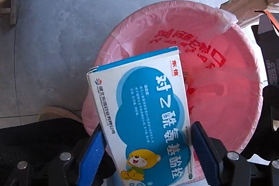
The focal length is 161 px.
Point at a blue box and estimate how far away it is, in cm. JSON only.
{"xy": [142, 116], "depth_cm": 10.3}
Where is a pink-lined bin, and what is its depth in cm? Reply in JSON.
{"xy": [242, 85], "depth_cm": 25.2}
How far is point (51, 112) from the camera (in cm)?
38.5
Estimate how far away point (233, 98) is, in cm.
27.8
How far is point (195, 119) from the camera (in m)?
0.360
